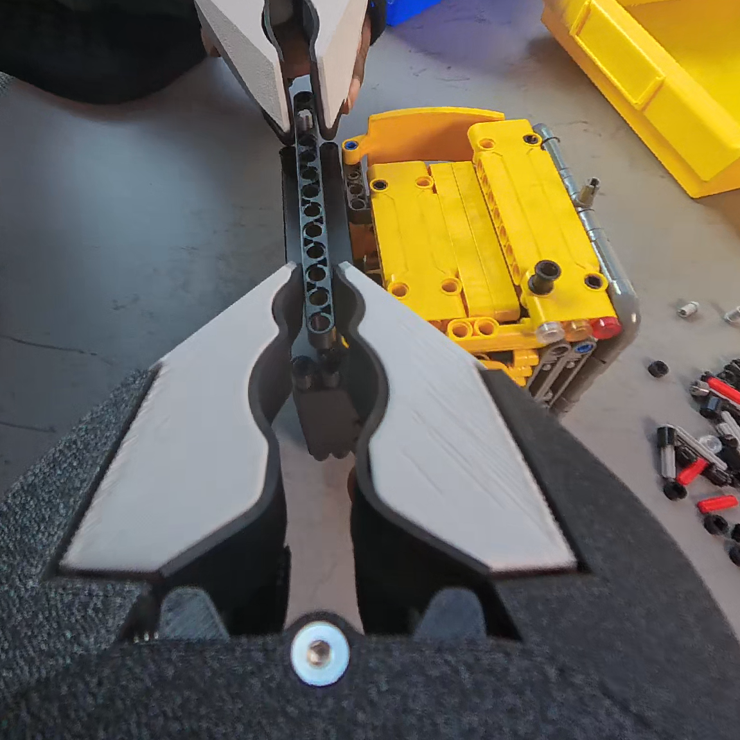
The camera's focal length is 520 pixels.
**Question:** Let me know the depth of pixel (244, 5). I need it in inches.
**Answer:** approximately 6.6 inches

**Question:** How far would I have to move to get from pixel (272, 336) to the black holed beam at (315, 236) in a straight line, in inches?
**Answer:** approximately 2.3 inches

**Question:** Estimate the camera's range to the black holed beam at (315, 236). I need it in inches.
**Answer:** approximately 5.9 inches

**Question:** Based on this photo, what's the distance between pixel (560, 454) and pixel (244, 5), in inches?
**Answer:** approximately 7.1 inches

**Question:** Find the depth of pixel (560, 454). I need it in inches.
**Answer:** approximately 3.3 inches

